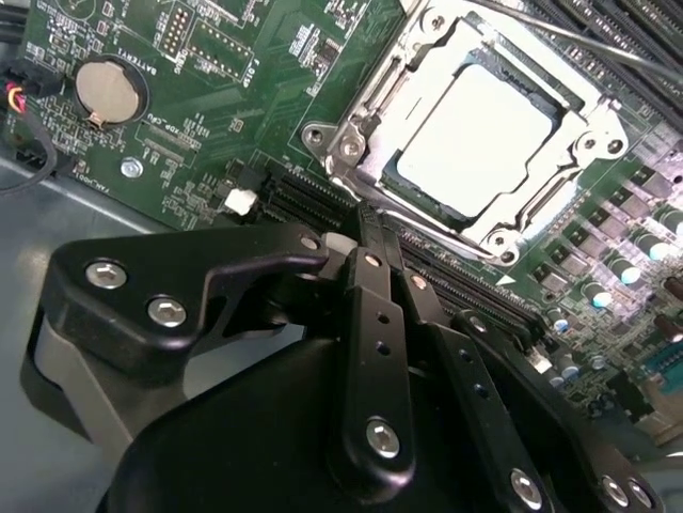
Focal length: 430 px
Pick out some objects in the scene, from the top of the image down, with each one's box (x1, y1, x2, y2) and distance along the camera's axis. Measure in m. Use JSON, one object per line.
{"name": "green computer motherboard", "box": [22, 0, 683, 441], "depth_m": 0.142}
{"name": "silver screw", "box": [121, 157, 144, 178], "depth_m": 0.155}
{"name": "silver cylindrical capacitor", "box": [661, 211, 683, 237], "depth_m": 0.163}
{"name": "silver cylindrical capacitor", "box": [636, 234, 671, 261], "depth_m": 0.166}
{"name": "silver cylindrical capacitor", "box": [609, 258, 641, 285], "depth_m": 0.172}
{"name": "silver screw", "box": [85, 262, 127, 290], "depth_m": 0.070}
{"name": "silver cylindrical capacitor", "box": [583, 282, 613, 308], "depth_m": 0.179}
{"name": "silver screw", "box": [148, 298, 187, 328], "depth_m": 0.069}
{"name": "silver cylindrical capacitor", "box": [546, 308, 570, 333], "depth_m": 0.186}
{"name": "silver cylindrical capacitor", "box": [654, 314, 683, 343], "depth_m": 0.186}
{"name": "silver cylindrical capacitor", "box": [556, 354, 579, 379], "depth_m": 0.201}
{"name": "silver screw", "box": [366, 420, 400, 460], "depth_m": 0.062}
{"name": "silver screw", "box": [510, 468, 542, 511], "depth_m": 0.065}
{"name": "silver screw", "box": [602, 476, 629, 508], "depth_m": 0.077}
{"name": "silver screw", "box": [629, 480, 654, 509], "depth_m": 0.080}

